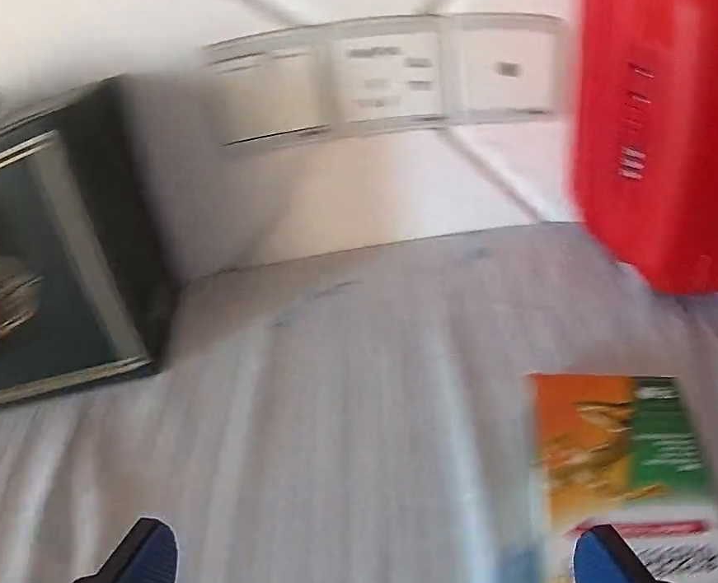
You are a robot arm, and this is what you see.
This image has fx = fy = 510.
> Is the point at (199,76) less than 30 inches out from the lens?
Yes
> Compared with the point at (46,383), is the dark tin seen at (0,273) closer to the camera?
Yes
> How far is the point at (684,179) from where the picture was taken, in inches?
9.5 inches
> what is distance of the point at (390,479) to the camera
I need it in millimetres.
222 millimetres
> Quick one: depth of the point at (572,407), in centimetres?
22.1 centimetres
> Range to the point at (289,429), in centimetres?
25.5 centimetres
